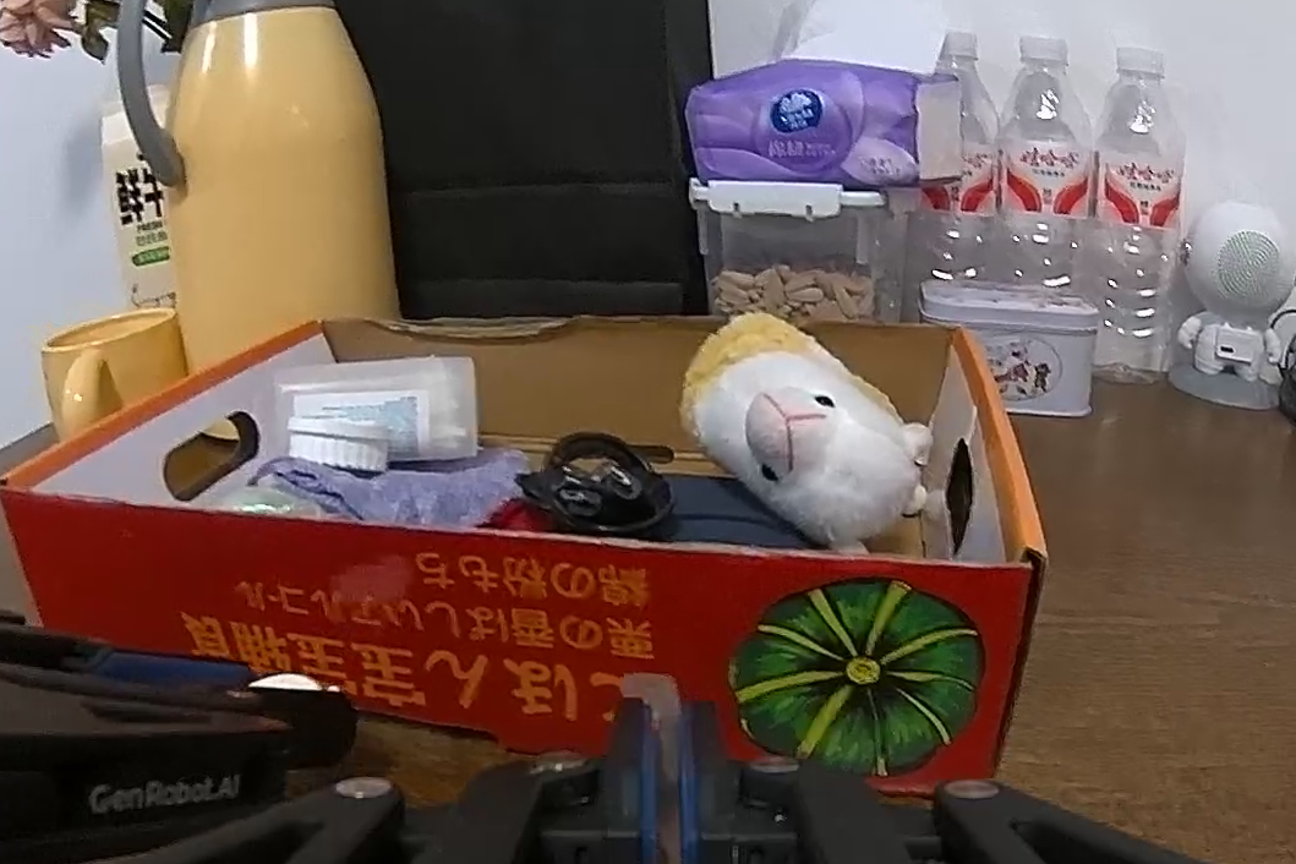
[request] which of the orange-edged cardboard box and the yellow-and-white plush does the camera see from farther away
[reply] the yellow-and-white plush
[request] Measure the width of the yellow-and-white plush from the image.
[reply] ~5.0 centimeters
